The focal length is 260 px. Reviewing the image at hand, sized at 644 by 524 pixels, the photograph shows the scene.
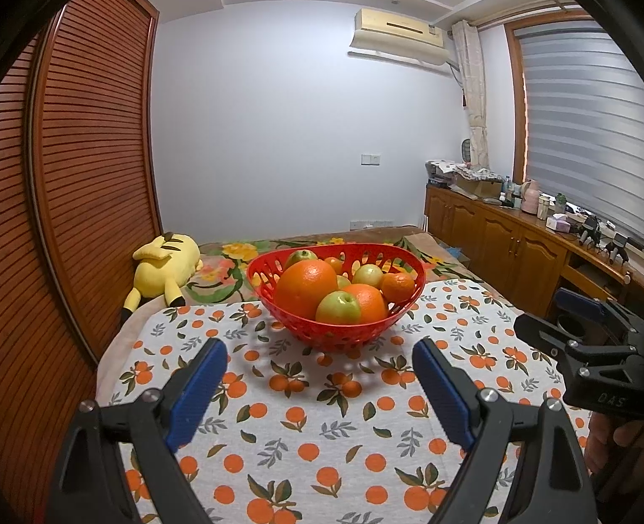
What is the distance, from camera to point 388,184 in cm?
224.1

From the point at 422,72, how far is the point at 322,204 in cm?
163.6

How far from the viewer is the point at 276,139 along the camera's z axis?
1905 mm

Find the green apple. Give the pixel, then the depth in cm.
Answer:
[339, 307], 27.8 cm

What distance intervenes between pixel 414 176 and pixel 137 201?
2.228 m

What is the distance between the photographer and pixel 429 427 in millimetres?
223

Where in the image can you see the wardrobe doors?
(91, 181)

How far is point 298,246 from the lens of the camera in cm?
141.8

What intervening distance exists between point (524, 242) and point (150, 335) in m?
1.768

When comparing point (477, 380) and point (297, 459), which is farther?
point (477, 380)

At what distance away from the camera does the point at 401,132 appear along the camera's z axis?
203.9 centimetres

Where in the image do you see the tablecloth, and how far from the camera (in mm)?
[307, 428], 234 mm

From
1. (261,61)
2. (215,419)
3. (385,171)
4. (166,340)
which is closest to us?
(215,419)

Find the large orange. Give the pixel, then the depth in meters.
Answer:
(305, 288), 0.310 meters

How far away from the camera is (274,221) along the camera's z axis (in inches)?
86.89

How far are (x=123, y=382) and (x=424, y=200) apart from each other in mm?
2596

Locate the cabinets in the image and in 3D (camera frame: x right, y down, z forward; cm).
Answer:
(503, 243), at (119.9, -13.2, 139.9)

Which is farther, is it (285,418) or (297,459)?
(285,418)

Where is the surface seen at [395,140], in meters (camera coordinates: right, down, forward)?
(0.652, -1.088, 2.066)

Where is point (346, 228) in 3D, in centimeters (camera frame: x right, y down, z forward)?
(22.6, -30.6, 236.2)

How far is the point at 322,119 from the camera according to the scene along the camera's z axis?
6.225 ft

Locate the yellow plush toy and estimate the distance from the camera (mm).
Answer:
(165, 264), 847 mm

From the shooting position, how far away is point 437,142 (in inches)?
83.57
